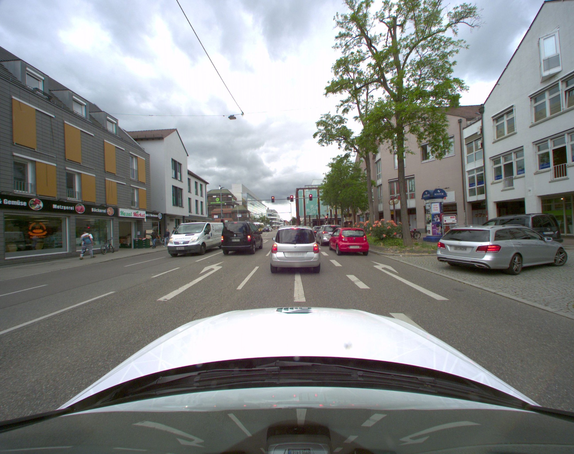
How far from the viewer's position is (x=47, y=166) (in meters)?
12.1

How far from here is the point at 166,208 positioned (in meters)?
23.6

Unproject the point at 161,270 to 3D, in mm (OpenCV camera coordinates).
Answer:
(-4734, 1609, 7837)

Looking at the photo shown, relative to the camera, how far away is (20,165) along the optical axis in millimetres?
12568

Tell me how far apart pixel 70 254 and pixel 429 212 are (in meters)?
25.1

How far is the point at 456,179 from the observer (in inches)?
923

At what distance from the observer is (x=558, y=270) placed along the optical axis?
22.0ft

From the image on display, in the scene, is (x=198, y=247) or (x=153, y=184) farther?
(x=153, y=184)

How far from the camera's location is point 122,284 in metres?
6.04

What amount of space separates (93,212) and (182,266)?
37.2 ft

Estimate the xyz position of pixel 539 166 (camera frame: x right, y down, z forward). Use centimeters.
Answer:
(1786, -419, 1542)

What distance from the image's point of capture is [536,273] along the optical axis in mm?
6407

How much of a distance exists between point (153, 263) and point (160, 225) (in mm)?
20819

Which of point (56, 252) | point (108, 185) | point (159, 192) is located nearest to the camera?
point (56, 252)

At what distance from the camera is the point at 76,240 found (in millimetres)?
13628

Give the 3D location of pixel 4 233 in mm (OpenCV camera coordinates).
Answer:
(-13609, 382, 10189)

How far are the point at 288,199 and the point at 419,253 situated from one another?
25716 mm

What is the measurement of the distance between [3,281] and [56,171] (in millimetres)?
7832

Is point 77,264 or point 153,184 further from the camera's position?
point 153,184

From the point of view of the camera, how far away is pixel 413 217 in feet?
96.2

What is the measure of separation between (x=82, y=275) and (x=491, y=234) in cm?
1378

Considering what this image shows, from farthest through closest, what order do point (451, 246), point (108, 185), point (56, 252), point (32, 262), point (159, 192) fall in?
point (159, 192) → point (108, 185) → point (56, 252) → point (32, 262) → point (451, 246)

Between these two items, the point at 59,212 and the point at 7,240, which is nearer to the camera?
the point at 7,240
